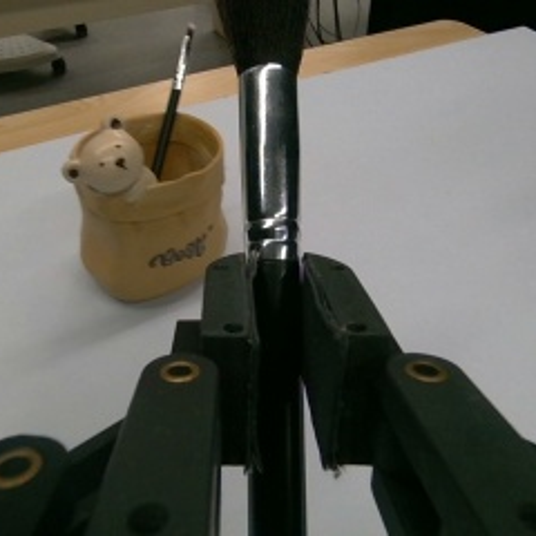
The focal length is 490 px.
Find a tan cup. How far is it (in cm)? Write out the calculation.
Position in the image: (150, 240)
Endpoints: (88, 266), (222, 173)
Span in pixels = sqrt((222 - 88)^2 + (266 - 173)^2) = 163 px
Physical span ≈ 8.8 cm
Distance from the camera = focal length * physical span / span in pixels = 490 * 8.8 / 163 = 26.5 cm
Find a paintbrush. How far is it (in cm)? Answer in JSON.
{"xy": [170, 115], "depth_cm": 26.3}
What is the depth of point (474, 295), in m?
0.281
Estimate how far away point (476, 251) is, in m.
0.307
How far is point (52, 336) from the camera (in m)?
0.259
